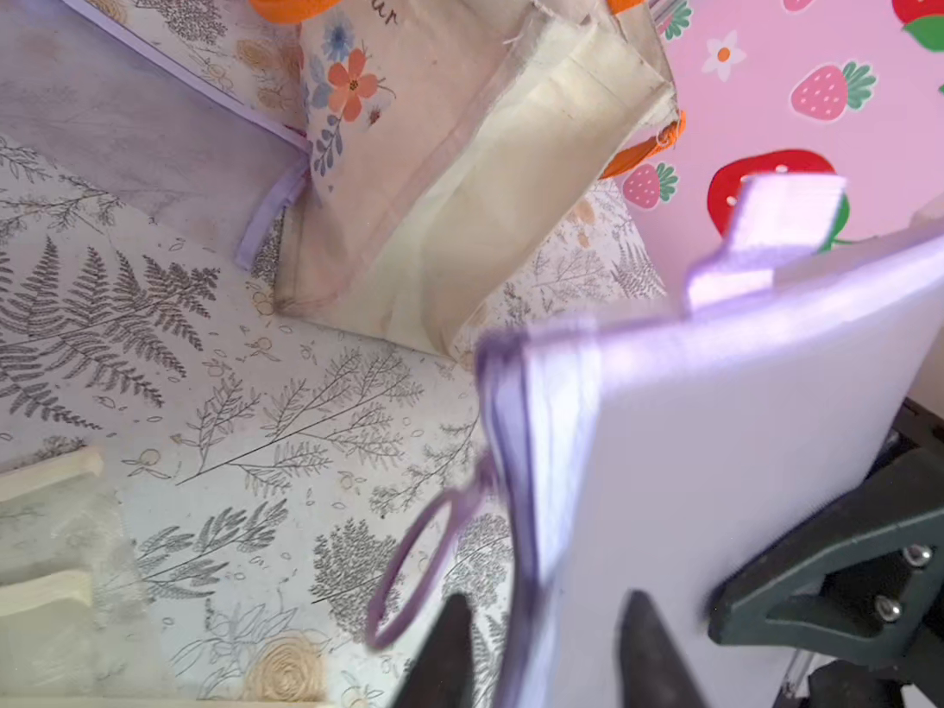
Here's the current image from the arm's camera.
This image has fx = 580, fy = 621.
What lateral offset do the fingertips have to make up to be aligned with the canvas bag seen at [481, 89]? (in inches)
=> Left by 1.5 in
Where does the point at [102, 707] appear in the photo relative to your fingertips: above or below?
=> Below
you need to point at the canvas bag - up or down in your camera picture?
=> Up
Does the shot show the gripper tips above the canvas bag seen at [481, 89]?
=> No
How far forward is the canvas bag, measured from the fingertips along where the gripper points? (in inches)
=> 9.7 in
